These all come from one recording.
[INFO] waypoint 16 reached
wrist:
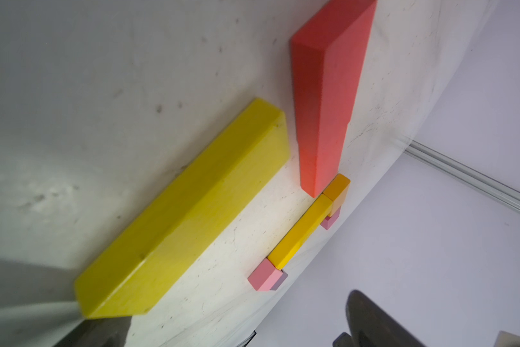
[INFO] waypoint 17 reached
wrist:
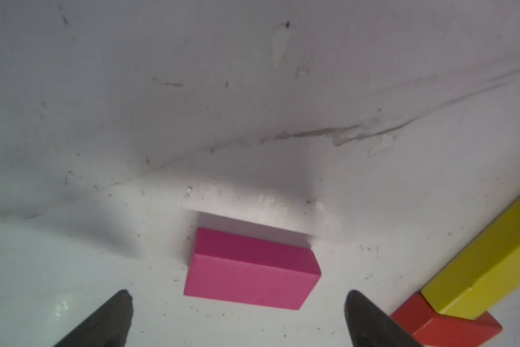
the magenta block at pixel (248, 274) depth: 10 centimetres.
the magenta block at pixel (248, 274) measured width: 3 centimetres.
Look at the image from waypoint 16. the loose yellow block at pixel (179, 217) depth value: 7 centimetres.
